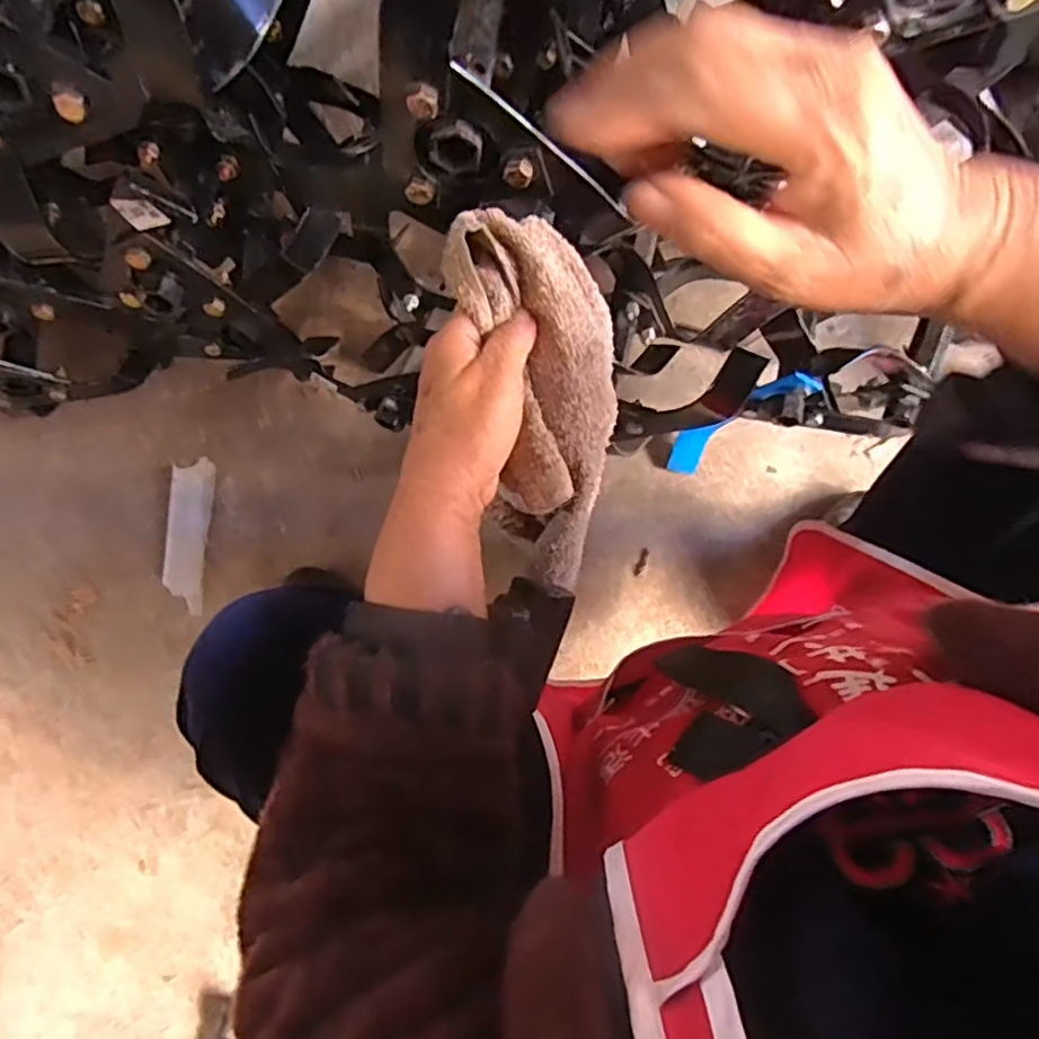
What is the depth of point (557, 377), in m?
0.38
